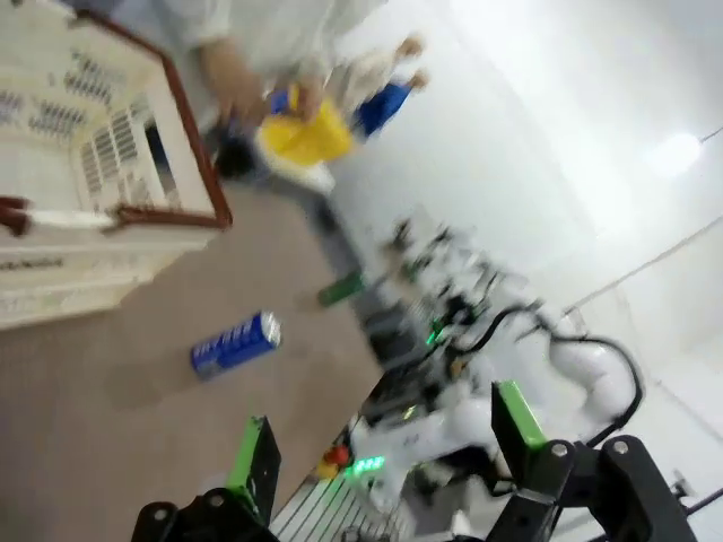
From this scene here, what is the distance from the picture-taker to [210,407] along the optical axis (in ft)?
1.695

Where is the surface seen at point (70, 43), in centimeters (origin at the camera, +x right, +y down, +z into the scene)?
(-29.8, -24.0, 29.0)

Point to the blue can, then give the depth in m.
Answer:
[235, 344], 0.506 m

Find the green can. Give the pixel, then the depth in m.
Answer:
[340,289], 1.032 m

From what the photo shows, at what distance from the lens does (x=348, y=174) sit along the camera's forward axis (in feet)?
15.485

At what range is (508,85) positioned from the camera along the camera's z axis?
3806mm

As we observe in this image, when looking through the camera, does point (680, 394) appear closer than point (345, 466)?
No

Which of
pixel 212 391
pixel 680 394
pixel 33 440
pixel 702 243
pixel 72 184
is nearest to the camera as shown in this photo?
pixel 33 440

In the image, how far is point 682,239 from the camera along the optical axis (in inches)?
133.34

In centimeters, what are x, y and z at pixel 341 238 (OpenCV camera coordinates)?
(-25.5, -47.9, 494.5)

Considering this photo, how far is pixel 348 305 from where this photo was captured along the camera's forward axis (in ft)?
3.958

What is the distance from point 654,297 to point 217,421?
14.861 ft

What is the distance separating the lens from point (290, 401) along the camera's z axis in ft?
2.309

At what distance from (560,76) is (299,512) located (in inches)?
174.40

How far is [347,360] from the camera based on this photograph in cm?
102.1

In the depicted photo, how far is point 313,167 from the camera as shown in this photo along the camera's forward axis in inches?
59.81

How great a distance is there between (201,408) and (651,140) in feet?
15.045

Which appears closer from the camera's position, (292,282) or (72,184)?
(72,184)

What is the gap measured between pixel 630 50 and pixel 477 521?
16.839ft

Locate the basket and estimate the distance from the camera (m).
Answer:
[79, 272], 0.291 m
